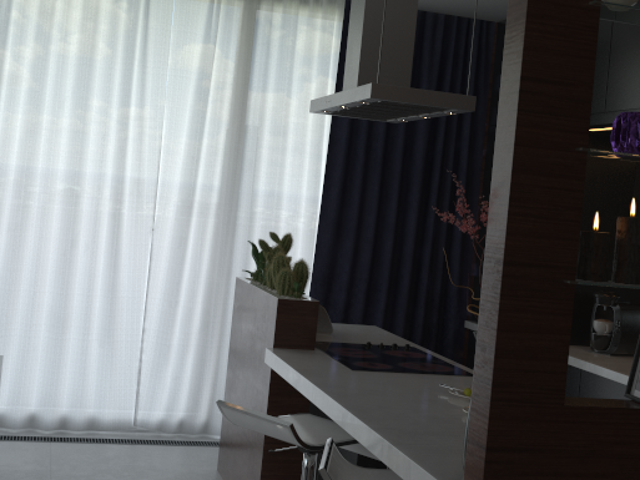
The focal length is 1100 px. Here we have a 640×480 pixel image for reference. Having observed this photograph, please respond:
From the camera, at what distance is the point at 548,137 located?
237 centimetres

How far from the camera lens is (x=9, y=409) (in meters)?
6.05

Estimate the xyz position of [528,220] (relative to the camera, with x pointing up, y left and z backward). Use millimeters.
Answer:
(43, -452, -2371)

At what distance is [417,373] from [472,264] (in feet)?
8.12

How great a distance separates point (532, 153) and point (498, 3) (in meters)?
3.76

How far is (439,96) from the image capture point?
4.37 m

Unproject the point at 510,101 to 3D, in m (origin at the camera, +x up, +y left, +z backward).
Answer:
(0.30, -0.42, -2.39)

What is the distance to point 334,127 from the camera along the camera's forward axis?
20.8 ft

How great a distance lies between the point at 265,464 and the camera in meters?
4.58

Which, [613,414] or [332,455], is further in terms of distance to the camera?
[332,455]

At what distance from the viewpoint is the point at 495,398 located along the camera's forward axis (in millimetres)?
2376

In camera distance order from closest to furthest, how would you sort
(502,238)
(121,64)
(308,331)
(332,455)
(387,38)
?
(502,238)
(332,455)
(308,331)
(387,38)
(121,64)

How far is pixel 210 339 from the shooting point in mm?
6247

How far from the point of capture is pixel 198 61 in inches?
244

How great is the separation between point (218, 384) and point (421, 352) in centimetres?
183

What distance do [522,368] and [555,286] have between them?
0.19 m

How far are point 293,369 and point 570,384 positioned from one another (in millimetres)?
1767

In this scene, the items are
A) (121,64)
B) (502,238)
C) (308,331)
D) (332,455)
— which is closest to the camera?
(502,238)

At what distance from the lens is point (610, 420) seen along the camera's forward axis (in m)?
2.44

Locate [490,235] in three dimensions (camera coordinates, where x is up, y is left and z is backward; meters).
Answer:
(0.01, -0.38, -2.44)

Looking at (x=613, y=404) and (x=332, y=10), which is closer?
(x=613, y=404)

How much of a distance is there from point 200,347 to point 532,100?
4.18 metres
